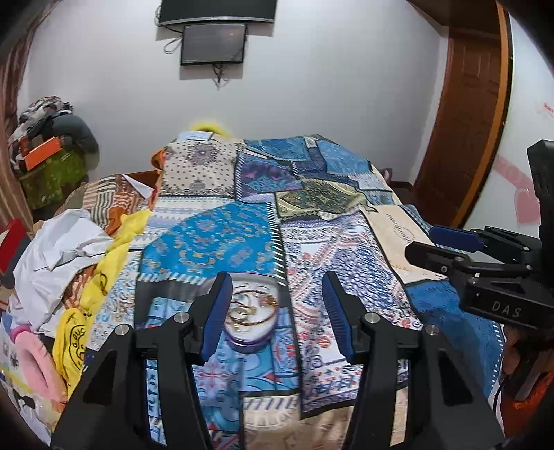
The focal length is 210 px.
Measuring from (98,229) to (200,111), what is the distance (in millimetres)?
1020

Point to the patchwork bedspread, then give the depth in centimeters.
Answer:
(346,249), 31.7 centimeters

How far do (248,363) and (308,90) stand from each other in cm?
156.8

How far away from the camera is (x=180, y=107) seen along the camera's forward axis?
1.151 meters

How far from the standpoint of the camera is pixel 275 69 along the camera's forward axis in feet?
3.760

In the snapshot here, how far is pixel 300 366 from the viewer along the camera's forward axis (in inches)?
7.63

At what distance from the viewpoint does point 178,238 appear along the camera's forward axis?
0.311 meters

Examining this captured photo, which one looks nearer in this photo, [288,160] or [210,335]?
[210,335]

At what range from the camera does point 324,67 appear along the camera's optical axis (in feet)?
3.902

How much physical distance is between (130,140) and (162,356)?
63.90 inches

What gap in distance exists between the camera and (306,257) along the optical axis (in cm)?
34.2

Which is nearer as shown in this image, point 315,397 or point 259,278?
point 315,397

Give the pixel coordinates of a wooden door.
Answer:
(474, 113)

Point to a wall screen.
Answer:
(213, 42)

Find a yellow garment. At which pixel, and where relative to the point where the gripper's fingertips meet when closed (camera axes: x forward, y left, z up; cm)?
(104,276), offset (17.3, 33.9, -7.0)

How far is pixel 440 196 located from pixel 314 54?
1.644m

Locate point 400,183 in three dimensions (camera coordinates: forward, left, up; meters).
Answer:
(2.068, -1.363, 0.444)

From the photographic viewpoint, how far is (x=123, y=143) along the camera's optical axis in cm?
115.1

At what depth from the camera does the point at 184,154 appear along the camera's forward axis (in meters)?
0.567

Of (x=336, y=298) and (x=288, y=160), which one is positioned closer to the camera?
(x=336, y=298)

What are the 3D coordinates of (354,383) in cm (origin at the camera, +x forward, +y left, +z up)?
(14.5, -7.0, -14.6)
